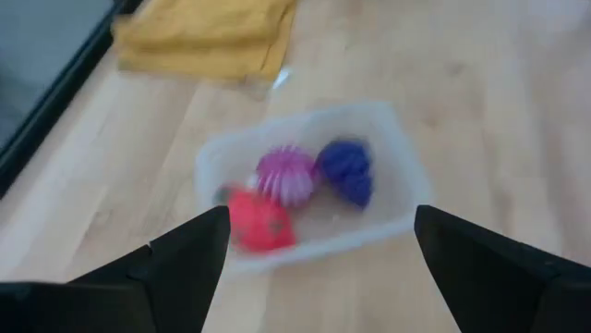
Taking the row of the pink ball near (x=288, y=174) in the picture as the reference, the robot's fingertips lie below it.
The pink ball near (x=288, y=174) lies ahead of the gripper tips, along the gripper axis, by 13.9 centimetres.
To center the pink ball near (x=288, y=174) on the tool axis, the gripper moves 1.8 centimetres left and 3.4 centimetres down.
